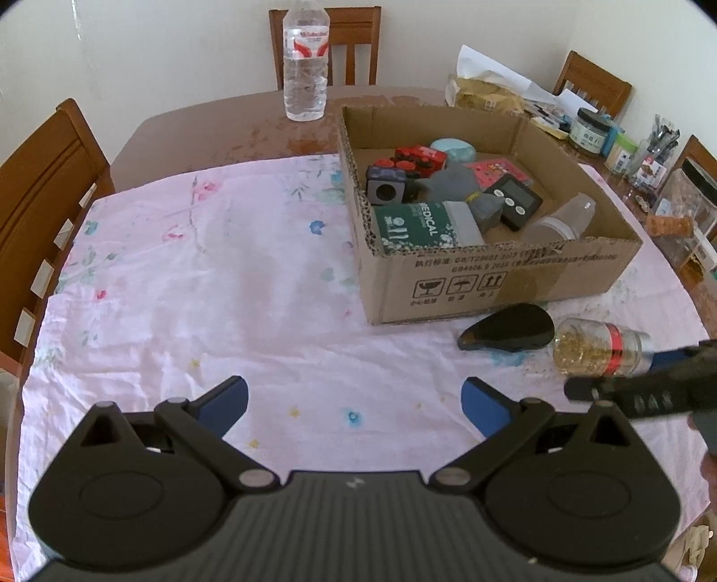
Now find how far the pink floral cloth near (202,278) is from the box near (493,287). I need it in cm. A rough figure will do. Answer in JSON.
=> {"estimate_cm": 23}
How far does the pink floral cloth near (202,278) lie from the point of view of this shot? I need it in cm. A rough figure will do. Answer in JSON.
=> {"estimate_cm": 26}
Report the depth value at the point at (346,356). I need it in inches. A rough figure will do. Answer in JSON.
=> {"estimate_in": 9}
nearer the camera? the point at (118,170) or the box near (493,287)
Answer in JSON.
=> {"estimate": "box near (493,287)"}
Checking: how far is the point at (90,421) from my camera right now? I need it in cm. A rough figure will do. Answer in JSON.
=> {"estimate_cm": 7}
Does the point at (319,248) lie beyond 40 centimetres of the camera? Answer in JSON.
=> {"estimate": false}
